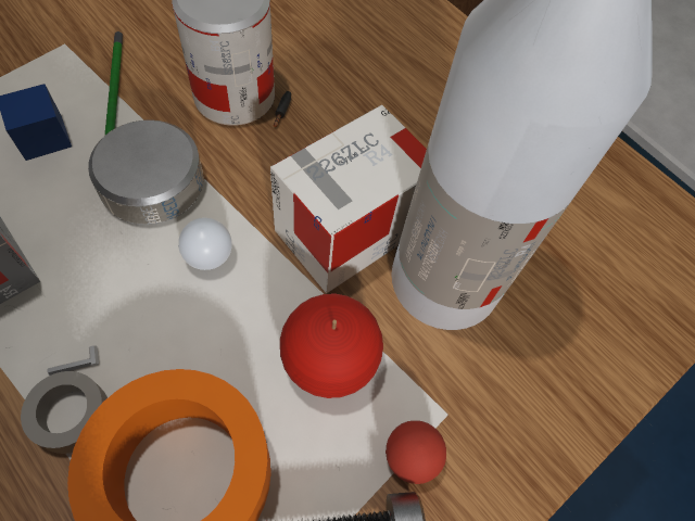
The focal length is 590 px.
Input: Is point (149, 21) more remote from the camera than point (14, 299)?
Output: Yes
Input: I want to know how far the pen near (114, 83) is from the camera.
Output: About 54 cm
Input: Hey, which is nearer the camera, point (456, 292) or point (250, 134)?
Output: Point (456, 292)
Input: For this image, determine the depth of the plug near (282, 107).
Output: About 54 cm
